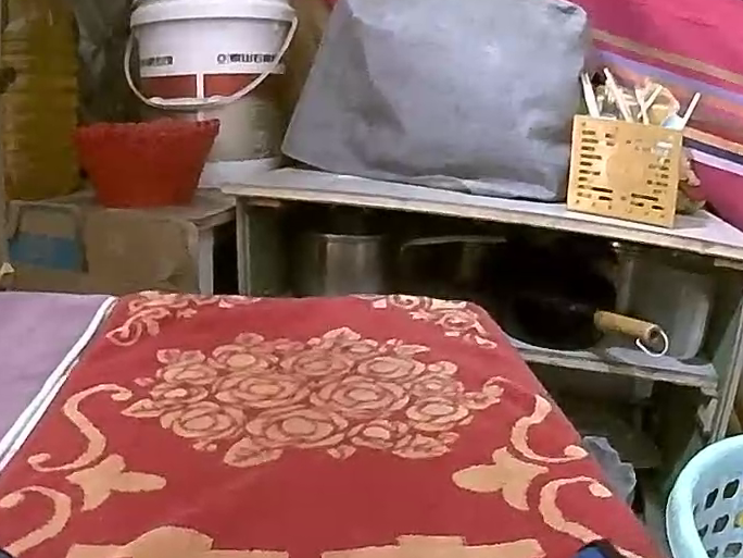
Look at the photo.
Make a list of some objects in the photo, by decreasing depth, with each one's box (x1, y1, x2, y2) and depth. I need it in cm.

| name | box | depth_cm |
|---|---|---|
| stainless steel pot | [293, 231, 386, 297] | 103.0 |
| yellow plastic basket | [567, 115, 683, 227] | 77.0 |

